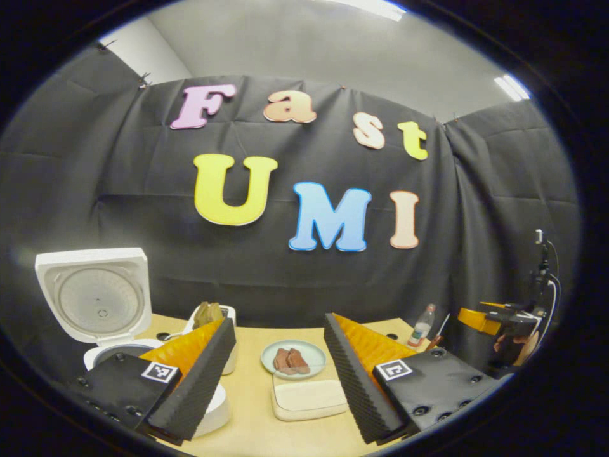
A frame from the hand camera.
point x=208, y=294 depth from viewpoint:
0.764 meters
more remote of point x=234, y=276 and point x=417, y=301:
point x=417, y=301
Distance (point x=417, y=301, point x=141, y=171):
1.627 meters
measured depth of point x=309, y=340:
0.711 meters
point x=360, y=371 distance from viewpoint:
0.069 meters
